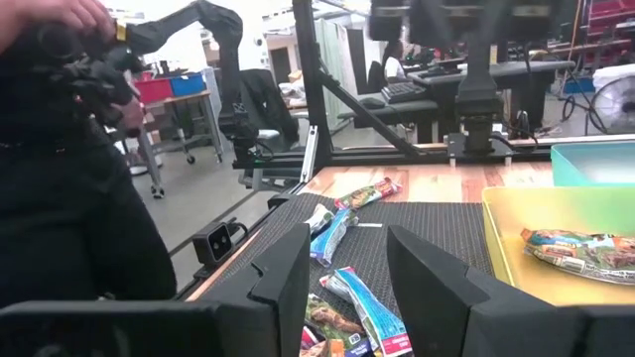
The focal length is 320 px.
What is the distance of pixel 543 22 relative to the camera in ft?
1.06

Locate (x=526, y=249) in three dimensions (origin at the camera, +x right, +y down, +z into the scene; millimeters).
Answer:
(244, 79, 374)

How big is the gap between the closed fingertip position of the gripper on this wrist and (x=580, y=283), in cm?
34.8

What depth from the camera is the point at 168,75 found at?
339.2cm

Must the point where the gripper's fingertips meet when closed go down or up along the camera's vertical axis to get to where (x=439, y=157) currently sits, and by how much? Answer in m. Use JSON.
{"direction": "up", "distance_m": 0.074}

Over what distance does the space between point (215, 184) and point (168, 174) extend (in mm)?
1019

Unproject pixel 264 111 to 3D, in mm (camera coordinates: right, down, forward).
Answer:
(-344, -447, 2049)

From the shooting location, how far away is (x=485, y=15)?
13.06 inches

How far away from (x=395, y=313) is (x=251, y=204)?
2.49 metres

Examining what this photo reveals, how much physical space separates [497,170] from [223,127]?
2.213ft

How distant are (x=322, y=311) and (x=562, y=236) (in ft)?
0.95

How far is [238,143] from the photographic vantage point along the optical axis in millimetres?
899

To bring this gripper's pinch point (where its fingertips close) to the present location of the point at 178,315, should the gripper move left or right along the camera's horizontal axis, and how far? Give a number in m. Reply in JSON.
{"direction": "left", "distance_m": 0.026}

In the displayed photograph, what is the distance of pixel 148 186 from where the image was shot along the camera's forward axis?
343.5 centimetres

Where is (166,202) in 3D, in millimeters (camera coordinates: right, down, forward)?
(-1451, 200, 3055)

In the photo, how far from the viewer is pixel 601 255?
33.1cm

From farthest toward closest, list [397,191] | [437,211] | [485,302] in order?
[397,191] → [437,211] → [485,302]

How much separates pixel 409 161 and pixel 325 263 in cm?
41.3

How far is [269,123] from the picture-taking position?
207.4 centimetres

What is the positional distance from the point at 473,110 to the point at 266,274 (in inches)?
27.11

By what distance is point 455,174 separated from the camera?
0.65 meters

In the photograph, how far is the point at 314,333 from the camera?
0.28 metres

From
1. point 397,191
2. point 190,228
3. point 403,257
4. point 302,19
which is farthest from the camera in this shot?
point 190,228

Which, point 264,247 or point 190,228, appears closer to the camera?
point 264,247

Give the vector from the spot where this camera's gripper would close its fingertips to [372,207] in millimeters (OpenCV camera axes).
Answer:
(84, 27, 452)

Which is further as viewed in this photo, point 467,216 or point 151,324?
point 467,216
